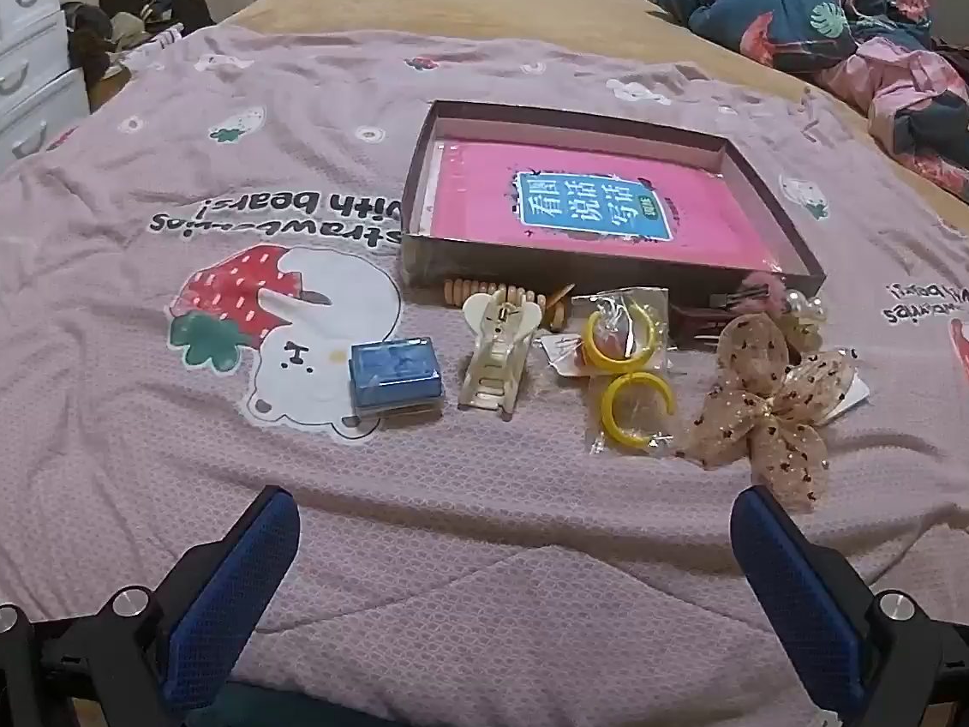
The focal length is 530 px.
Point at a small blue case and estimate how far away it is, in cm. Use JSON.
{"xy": [397, 374], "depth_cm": 24.8}
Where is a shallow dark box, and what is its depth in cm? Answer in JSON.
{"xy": [599, 194], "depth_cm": 43.3}
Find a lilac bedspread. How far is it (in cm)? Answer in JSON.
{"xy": [85, 404], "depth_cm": 22.8}
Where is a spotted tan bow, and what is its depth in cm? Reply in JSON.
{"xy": [770, 404], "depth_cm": 26.9}
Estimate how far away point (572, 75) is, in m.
0.633
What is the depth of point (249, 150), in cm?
41.7
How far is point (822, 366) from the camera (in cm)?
26.6
